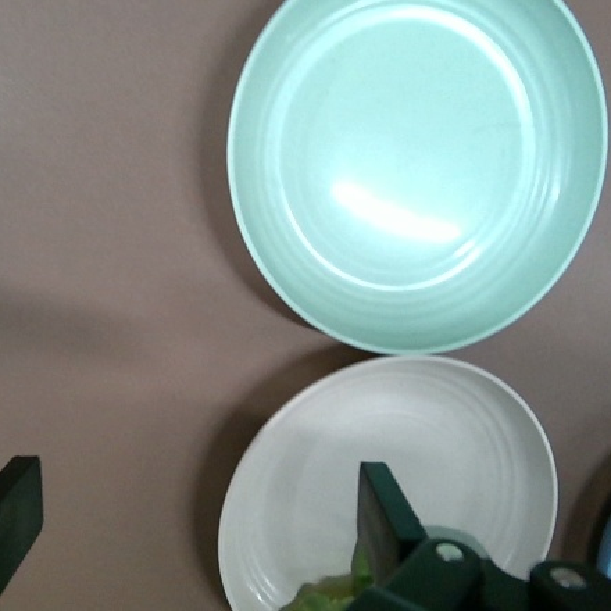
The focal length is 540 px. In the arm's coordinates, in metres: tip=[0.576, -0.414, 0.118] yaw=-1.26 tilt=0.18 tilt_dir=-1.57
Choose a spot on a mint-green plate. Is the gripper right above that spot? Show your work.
Mint-green plate: pixel (417, 139)
Going straight down, the gripper lands at: (176, 369)
Offset right in the picture ≈ 0.128 m
Offset up in the picture ≈ 0.117 m
Picture right, in the arm's axes = (cos(yaw), sin(yaw)) = (cos(-1.26), sin(-1.26)) = (0.306, -0.952)
Picture up, in the arm's axes = (-sin(yaw), cos(yaw)) = (0.952, 0.306)
Move = offset right · picture right + offset up · picture up = 0.128 · (0.306, -0.952) + 0.117 · (0.952, 0.306) = (0.151, -0.086) m
Target = tip + move = (0.576, -0.414) + (0.151, -0.086) = (0.727, -0.500) m
Length of the move = √(0.151² + (-0.086)²) = 0.174 m
Lined up (within 0.02 m)? 0.174 ≥ 0.02, so no
